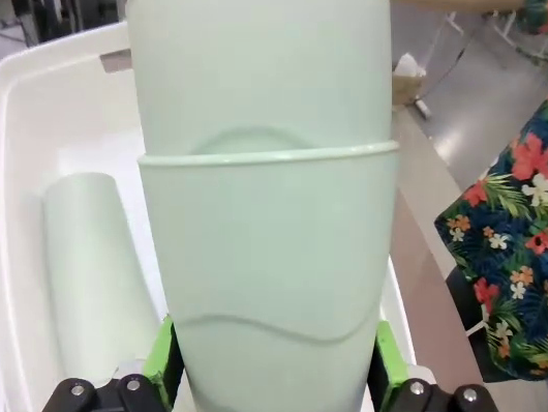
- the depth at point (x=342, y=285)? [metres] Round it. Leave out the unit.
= 0.09
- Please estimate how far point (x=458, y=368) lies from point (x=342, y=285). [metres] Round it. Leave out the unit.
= 0.46
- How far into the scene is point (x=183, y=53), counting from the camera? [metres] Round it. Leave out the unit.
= 0.07
